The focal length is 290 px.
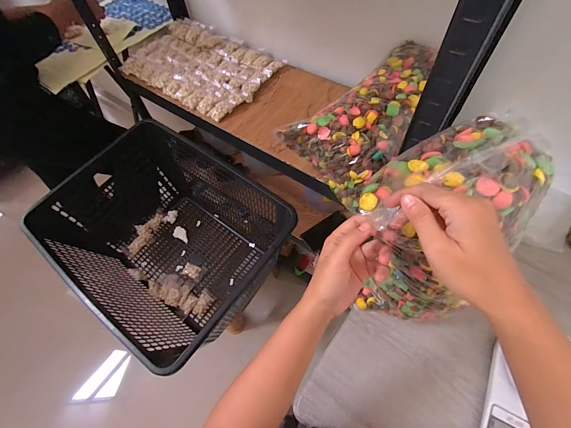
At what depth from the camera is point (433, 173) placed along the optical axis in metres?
0.288

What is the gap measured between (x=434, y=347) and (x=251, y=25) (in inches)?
38.09

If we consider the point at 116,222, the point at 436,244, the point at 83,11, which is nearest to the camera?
the point at 436,244

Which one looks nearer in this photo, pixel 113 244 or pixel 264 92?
pixel 264 92

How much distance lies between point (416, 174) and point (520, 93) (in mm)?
521

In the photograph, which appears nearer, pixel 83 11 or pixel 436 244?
pixel 436 244

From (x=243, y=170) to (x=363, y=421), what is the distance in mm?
864

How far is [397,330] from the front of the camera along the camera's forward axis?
536 mm

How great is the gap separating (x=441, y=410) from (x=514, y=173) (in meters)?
0.423

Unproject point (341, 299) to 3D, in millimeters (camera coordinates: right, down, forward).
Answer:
(57, 87, 293)

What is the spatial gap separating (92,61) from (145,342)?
35.94 inches

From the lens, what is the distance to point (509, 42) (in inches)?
22.24

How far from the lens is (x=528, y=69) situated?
0.579m

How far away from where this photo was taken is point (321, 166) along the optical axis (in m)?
0.530

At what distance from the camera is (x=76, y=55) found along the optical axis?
894 millimetres

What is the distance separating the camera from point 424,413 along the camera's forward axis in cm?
48.2

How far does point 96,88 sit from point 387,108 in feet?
8.683

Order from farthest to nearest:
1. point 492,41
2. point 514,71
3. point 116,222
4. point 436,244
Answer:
point 116,222, point 514,71, point 492,41, point 436,244

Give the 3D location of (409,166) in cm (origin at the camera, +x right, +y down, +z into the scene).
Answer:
(13.1, -5.1, 30.6)

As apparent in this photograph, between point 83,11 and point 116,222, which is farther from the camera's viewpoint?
point 116,222

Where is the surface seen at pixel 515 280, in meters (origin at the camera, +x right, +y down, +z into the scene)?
(0.162, 0.047, 0.205)

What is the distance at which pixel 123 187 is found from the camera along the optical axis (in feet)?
2.963

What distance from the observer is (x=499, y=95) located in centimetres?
62.2
